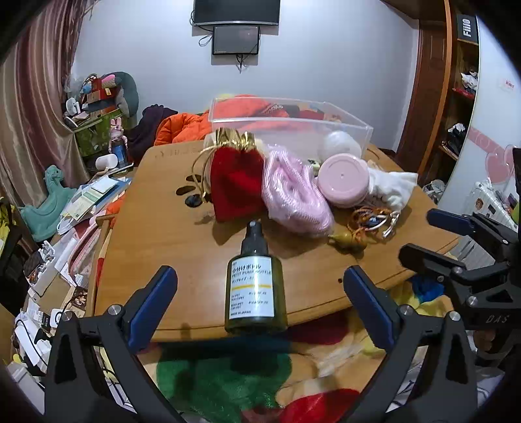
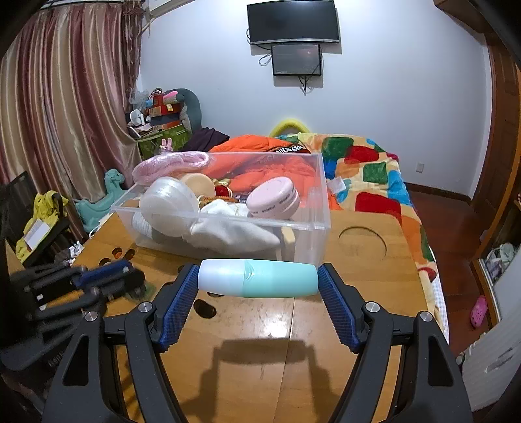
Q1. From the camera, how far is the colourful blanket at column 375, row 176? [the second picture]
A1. From the look of it, the colourful blanket at column 375, row 176 is 0.615 meters from the camera.

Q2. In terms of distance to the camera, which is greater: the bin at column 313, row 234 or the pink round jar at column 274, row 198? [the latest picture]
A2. Looking at the bin at column 313, row 234 and the pink round jar at column 274, row 198, the one further back is the pink round jar.

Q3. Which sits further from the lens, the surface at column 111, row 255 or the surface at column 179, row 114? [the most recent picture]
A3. Depth comparison of the surface at column 179, row 114 and the surface at column 111, row 255: the farther is the surface at column 179, row 114.

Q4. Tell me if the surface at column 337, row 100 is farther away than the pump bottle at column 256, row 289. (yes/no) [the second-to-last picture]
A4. yes

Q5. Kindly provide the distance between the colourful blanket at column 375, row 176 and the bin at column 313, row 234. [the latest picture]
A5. Measured in 3D, the distance from the colourful blanket at column 375, row 176 to the bin at column 313, row 234 is 0.608 meters.

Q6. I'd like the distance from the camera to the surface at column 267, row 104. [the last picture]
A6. The surface at column 267, row 104 sits 1.579 meters from the camera.

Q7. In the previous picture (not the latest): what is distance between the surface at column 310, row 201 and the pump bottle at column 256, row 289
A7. The segment joining the surface at column 310, row 201 and the pump bottle at column 256, row 289 has a length of 0.111 meters.

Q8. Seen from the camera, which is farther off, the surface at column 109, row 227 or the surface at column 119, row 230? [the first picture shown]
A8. Between the surface at column 109, row 227 and the surface at column 119, row 230, the object deeper in the scene is the surface at column 109, row 227.

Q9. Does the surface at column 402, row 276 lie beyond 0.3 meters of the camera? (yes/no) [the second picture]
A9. no

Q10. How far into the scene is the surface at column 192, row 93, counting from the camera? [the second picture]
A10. The z-distance from the camera to the surface at column 192, row 93 is 1.601 meters.

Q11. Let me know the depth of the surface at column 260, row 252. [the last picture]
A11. The surface at column 260, row 252 appears at a camera distance of 0.200 meters.

